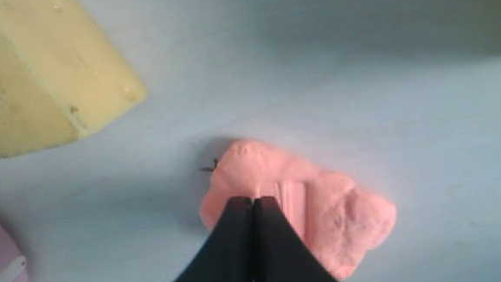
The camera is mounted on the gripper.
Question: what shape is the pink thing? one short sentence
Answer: It's an irregular, lumpy shape with rounded edges.

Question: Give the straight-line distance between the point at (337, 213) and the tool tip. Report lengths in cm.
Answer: 2.7 cm.

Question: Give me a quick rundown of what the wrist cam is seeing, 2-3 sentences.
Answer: A lumpy pink object sits on a pale blue-grey surface, with the dark gripper tip reaching in from the bottom edge. A yellow object is partly in view at the upper left, and a bit of something pinkish-purple shows at the lower left edge. The image is a little blurry.

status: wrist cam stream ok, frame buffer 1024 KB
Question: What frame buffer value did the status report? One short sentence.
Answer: The frame buffer is 1024 KB.

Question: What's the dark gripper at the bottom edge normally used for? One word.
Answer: Grasping

